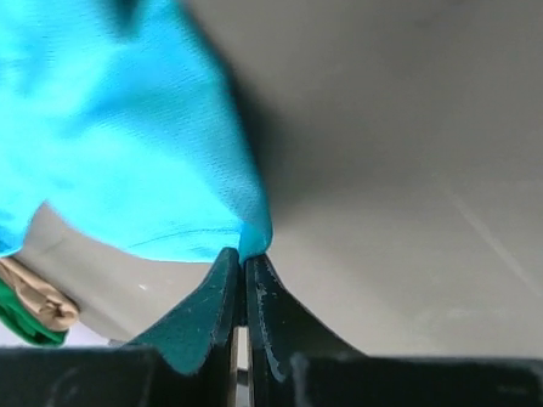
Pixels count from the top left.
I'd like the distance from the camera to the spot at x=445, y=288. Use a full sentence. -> The depth of the spot at x=445, y=288 is 15 cm.
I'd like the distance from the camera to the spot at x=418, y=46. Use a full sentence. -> The depth of the spot at x=418, y=46 is 9 cm.
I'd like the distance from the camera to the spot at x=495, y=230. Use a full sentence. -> The depth of the spot at x=495, y=230 is 12 cm.
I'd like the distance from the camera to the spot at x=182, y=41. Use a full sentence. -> The depth of the spot at x=182, y=41 is 11 cm.
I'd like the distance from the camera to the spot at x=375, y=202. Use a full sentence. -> The depth of the spot at x=375, y=202 is 13 cm.
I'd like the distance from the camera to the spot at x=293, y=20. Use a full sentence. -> The depth of the spot at x=293, y=20 is 10 cm.
